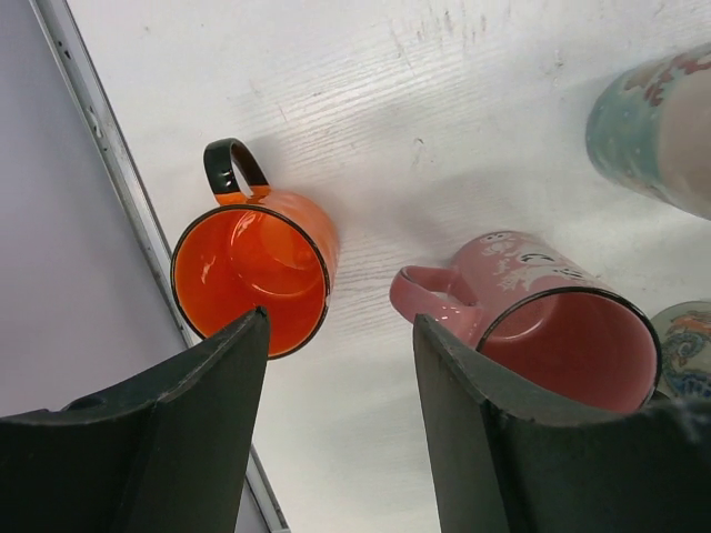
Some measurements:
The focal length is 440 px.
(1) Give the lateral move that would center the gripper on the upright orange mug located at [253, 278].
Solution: left: 68 mm
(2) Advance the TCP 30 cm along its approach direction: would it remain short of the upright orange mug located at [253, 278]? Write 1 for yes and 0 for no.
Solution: 0
